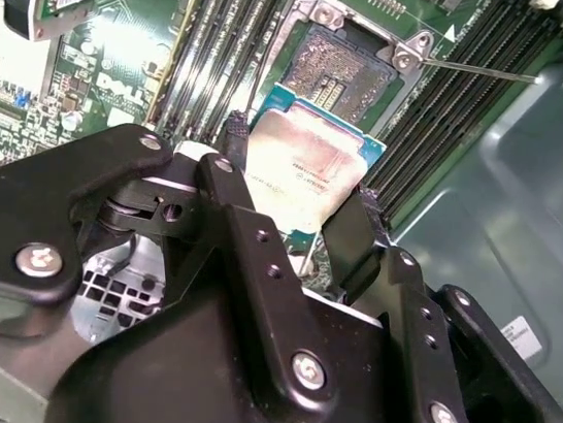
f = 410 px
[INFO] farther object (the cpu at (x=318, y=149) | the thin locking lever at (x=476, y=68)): the thin locking lever
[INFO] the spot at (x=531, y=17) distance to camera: 7.5 inches
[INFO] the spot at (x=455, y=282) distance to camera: 8.4 inches
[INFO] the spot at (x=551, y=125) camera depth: 8.0 inches
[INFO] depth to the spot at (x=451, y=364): 3.3 inches
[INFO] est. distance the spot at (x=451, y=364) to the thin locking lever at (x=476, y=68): 7.0 inches
